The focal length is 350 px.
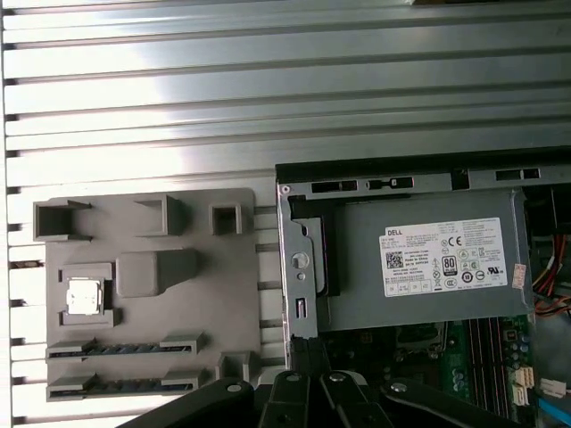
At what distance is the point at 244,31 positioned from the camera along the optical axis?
38.8 cm

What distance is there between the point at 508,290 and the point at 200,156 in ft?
0.994

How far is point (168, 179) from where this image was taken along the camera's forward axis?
37.7 cm

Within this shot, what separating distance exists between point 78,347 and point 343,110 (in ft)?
1.180

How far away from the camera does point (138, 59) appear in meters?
0.384

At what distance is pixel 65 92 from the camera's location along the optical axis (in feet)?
1.249

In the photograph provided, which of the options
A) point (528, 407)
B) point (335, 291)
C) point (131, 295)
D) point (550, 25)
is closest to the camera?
point (335, 291)

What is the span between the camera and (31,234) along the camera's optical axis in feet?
1.218

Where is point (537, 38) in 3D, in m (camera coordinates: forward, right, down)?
(0.393, 0.284, -0.203)

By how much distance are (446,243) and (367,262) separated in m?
0.051

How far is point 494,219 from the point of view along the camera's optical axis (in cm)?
21.9

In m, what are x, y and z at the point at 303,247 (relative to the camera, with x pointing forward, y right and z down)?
(0.202, 0.010, 0.016)

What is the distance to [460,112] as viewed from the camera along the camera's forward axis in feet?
1.269

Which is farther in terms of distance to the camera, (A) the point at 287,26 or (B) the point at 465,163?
(A) the point at 287,26

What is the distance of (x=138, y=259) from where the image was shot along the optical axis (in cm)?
22.7

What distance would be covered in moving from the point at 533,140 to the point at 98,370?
0.526 metres

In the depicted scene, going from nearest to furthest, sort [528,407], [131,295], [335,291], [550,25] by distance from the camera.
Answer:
[335,291]
[131,295]
[528,407]
[550,25]

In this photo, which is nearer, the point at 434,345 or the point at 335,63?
the point at 434,345

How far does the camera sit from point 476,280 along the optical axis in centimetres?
21.7

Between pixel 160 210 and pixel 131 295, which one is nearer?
pixel 131 295

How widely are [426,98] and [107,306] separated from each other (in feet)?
1.334

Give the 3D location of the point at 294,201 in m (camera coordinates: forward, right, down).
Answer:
(0.207, 0.005, -0.010)

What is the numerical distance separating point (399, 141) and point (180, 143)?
237mm
